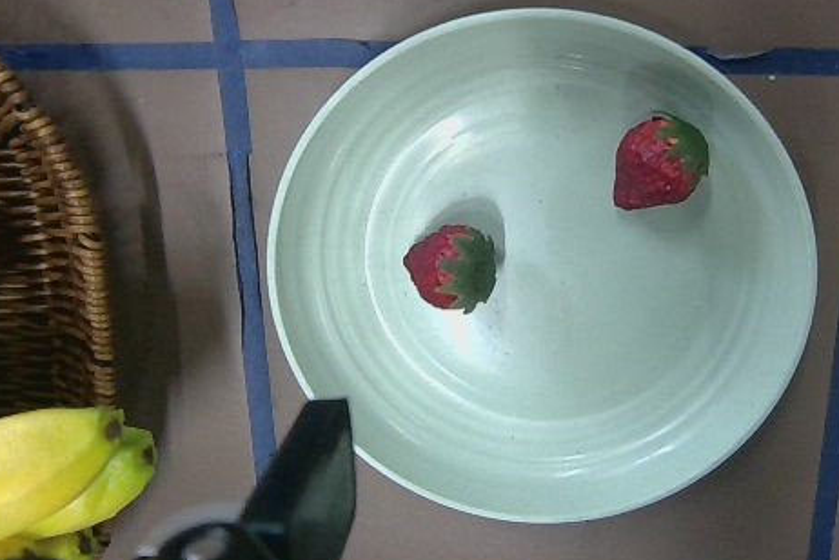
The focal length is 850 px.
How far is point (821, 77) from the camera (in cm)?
30.5
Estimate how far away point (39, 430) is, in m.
0.26
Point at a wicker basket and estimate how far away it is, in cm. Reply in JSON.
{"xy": [39, 248], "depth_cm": 32.4}
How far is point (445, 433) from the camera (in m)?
0.34
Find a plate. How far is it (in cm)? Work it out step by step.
Position in the image: (712, 391)
Opposite edges: (267, 266), (816, 266)
Apparent size = 816 − 267 = 549 px
True size ≈ 19.6 cm
Depth = focal length × true size ÷ apparent size = 850 × 19.6 ÷ 549 = 30.3 cm
